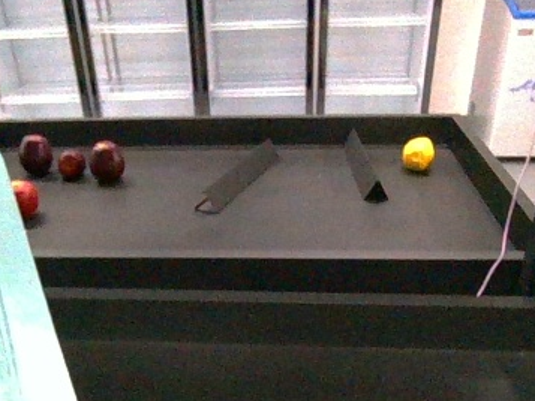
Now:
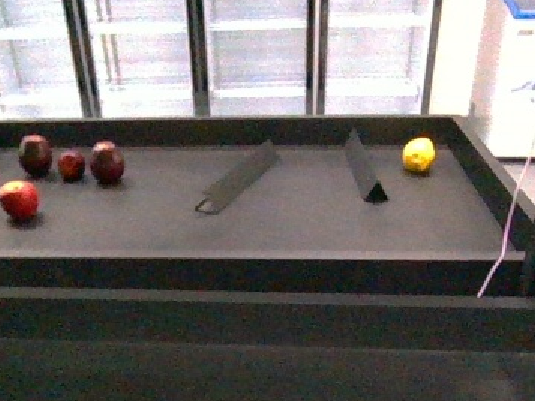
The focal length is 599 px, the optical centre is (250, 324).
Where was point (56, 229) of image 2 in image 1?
[56, 229]
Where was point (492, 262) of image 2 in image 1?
[492, 261]
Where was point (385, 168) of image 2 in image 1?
[385, 167]
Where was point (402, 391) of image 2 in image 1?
[402, 390]
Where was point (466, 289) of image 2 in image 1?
[466, 288]
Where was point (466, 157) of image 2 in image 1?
[466, 157]
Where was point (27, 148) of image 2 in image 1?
[27, 148]
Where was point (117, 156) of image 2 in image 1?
[117, 156]
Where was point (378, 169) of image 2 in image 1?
[378, 169]
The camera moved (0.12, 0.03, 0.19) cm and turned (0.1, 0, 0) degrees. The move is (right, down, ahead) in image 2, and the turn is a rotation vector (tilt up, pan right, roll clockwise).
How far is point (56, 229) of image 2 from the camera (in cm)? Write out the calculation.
Same point in image 1: (56, 229)
Lens distortion: small
With the camera's turn undone = (56, 229) rotated by (-0.1, 0, 0) degrees = (56, 230)
Parallax in y = 230 − 229 = 1 px, too small to triangulate
Estimated depth ≈ 111.8 cm
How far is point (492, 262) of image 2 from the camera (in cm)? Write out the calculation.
Same point in image 1: (492, 261)
Lens distortion: small
With the camera's turn undone = (492, 261) rotated by (-0.1, 0, 0) degrees = (492, 262)
Parallax in x = 492 − 492 = 0 px, too small to triangulate
Estimated depth ≈ 83.4 cm
